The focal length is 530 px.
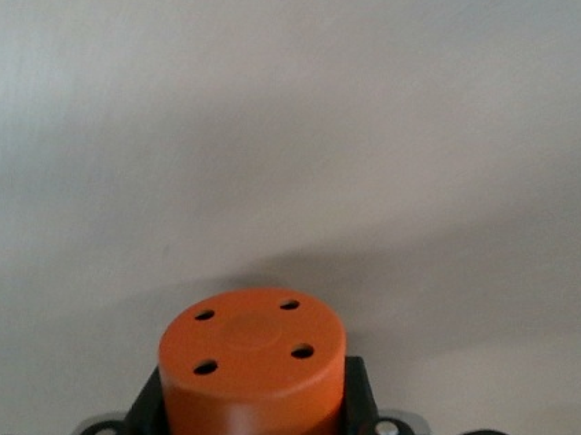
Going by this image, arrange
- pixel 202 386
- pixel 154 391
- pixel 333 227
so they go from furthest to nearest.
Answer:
pixel 333 227 > pixel 154 391 > pixel 202 386

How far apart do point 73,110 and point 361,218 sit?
9.1cm

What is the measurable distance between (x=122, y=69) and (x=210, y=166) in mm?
37

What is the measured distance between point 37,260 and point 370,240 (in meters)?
0.105

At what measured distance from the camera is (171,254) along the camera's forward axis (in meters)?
0.168

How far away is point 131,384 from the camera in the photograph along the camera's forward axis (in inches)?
7.31

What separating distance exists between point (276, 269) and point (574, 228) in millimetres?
92

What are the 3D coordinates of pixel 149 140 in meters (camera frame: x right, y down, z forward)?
(-0.042, -0.023, 0.156)

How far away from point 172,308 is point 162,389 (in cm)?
4.8

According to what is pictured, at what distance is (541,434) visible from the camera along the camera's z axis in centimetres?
18.8

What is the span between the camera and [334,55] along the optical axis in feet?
0.479

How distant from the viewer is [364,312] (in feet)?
0.569

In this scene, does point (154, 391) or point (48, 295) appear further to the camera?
point (48, 295)

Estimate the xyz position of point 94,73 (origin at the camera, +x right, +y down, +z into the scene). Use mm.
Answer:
(-56, -41, 150)

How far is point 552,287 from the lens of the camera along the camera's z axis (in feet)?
0.553

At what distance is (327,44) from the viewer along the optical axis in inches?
5.71

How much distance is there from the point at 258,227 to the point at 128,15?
2.81 inches

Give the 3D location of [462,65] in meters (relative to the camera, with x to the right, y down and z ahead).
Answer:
(0.048, -0.043, 0.146)

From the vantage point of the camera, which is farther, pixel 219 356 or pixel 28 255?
pixel 28 255

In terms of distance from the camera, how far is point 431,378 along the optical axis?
18.1 cm

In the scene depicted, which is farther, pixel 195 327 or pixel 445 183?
pixel 445 183

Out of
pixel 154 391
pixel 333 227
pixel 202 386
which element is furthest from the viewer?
pixel 333 227

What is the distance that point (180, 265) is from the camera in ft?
0.556
